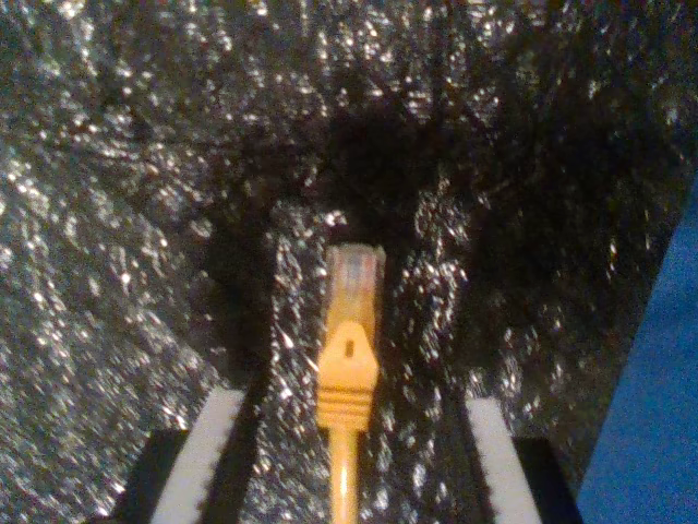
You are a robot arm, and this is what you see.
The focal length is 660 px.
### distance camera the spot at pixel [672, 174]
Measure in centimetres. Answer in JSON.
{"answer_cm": 14.1}

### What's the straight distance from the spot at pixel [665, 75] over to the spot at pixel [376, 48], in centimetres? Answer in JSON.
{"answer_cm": 5.8}

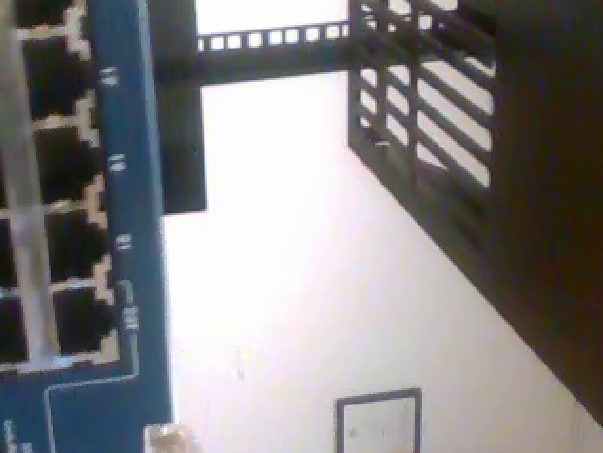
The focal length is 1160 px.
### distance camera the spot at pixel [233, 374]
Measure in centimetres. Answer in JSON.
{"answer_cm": 291.2}

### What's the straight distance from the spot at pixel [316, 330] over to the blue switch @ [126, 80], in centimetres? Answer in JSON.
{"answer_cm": 275.5}

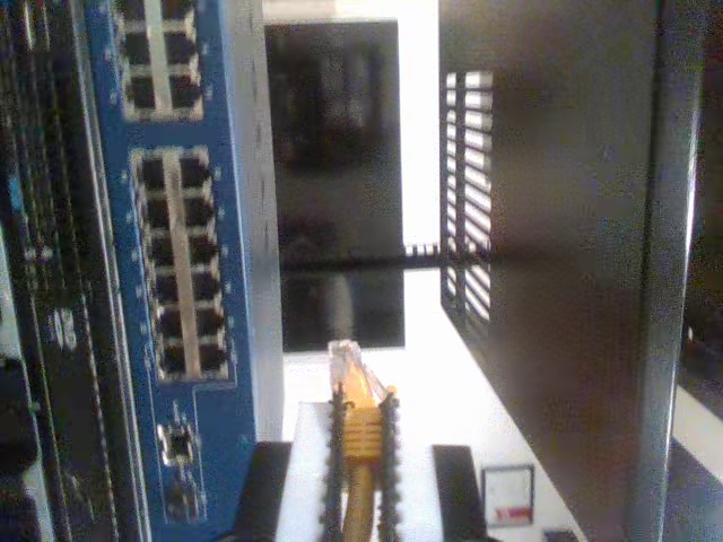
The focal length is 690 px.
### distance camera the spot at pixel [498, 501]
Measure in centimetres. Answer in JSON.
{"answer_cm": 302.8}

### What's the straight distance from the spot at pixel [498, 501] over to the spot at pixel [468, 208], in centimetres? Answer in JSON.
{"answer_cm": 274.4}

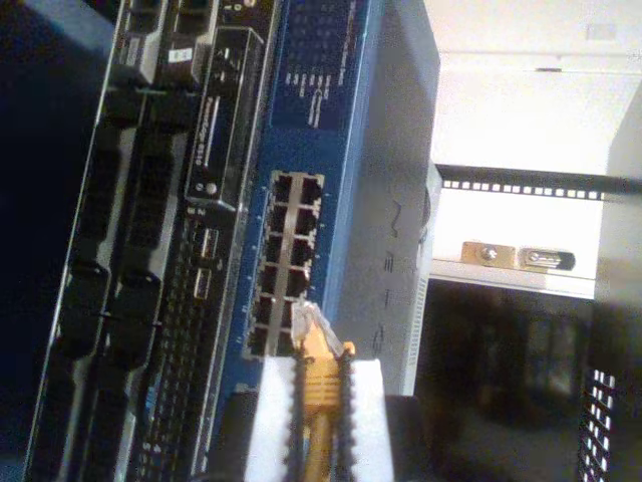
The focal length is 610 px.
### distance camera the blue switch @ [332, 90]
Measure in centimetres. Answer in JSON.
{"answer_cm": 27.8}

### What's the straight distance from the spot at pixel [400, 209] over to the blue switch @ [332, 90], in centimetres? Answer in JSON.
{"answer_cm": 14.1}

